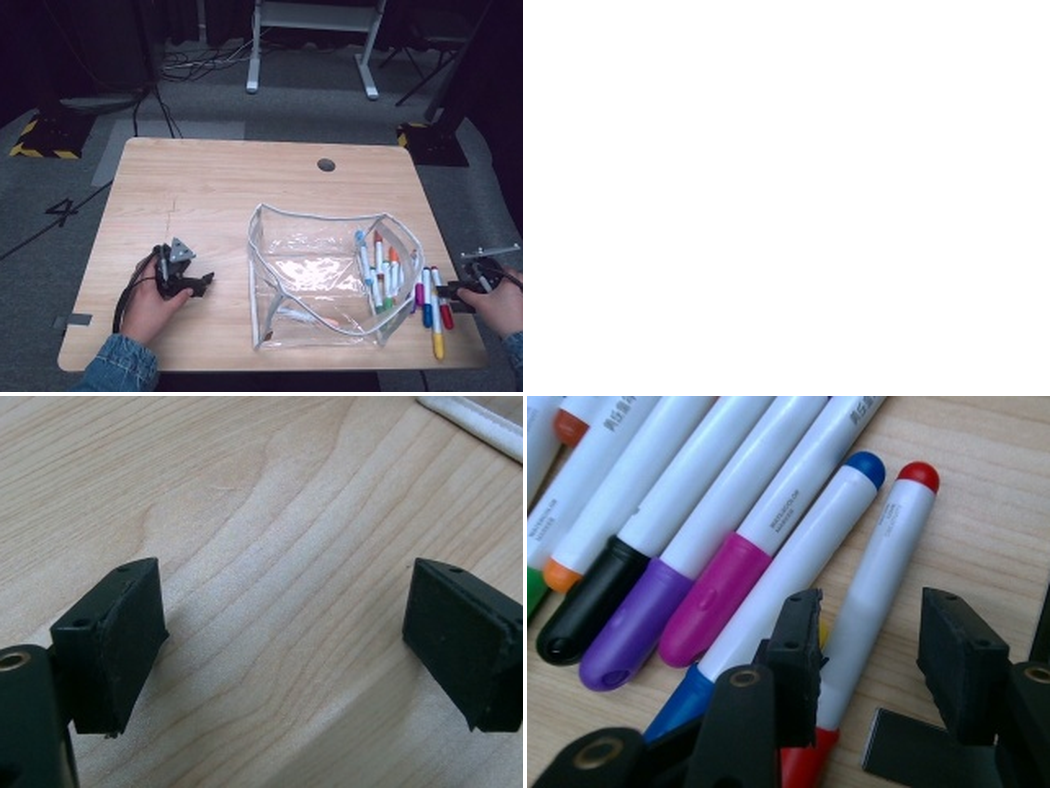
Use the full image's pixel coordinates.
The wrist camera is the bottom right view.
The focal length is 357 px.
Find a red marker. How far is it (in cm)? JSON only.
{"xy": [879, 584], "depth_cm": 11.3}
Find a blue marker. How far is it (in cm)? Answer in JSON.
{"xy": [805, 560], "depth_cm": 11.7}
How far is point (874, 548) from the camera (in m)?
0.116
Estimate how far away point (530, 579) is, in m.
0.121
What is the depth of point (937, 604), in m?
0.085
